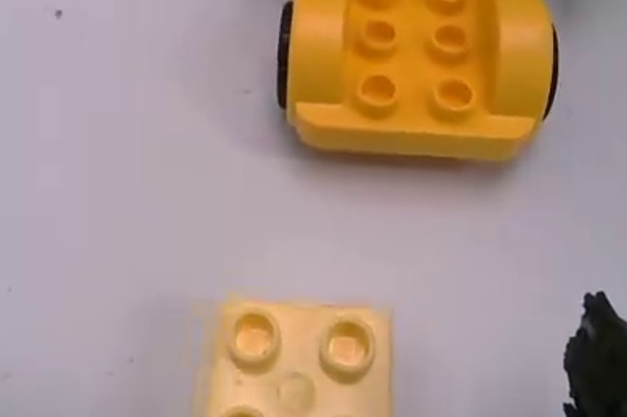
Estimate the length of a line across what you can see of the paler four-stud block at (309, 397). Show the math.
Actual size ~ 3.2 cm
Endpoints: (201, 397), (392, 397)
Size in the image = 392 - 201 = 191 px
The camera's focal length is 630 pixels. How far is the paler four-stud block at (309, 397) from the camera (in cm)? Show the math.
Depth = focal length * actual size / size in the image = 630 * 3.2 / 191 = 10.6 cm
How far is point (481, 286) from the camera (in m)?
0.133
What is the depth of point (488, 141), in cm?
13.2
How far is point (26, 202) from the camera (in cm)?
15.1
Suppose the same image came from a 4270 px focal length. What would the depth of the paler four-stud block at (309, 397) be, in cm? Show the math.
Depth = focal length * actual size / size in the image = 4270 * 3.2 / 191 = 71.5 cm
